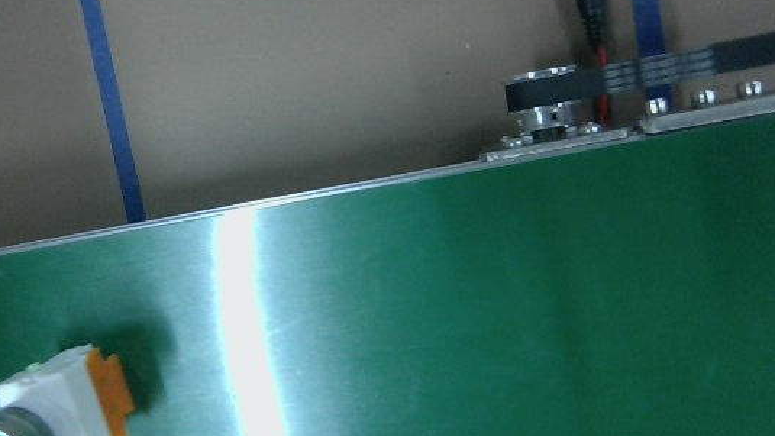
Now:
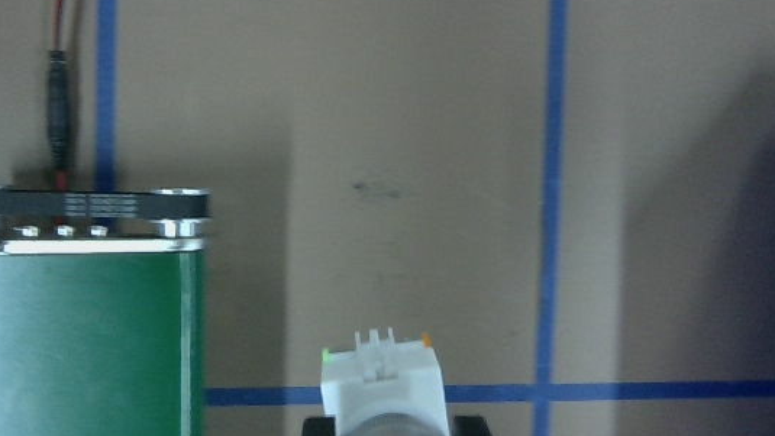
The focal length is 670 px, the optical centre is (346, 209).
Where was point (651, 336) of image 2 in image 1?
out of view
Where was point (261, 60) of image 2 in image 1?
out of view
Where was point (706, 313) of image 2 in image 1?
out of view
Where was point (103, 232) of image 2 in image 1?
[751, 88]
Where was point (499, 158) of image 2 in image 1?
out of view
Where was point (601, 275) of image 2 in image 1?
out of view
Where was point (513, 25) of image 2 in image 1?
out of view
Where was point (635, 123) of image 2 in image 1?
out of view
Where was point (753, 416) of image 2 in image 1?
out of view
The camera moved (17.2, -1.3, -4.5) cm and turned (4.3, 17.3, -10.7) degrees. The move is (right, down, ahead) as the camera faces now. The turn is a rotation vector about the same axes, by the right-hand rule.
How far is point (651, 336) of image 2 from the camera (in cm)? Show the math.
In image 1: out of view, so can't triangulate
Depth ~ 38.0 cm
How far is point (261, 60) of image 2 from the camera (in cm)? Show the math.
In image 1: out of view, so can't triangulate
Depth ~ 35.3 cm
